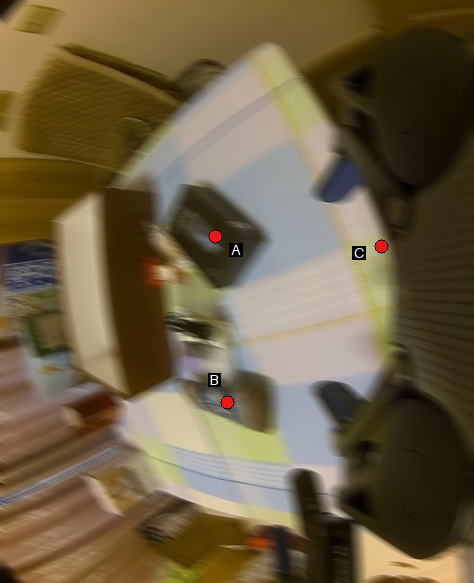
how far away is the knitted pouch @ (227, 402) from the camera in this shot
~35.2 centimeters.
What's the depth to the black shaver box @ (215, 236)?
~32.0 centimeters.
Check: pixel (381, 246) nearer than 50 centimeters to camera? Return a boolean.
True
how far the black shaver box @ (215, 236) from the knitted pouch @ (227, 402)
~22.1 centimeters.
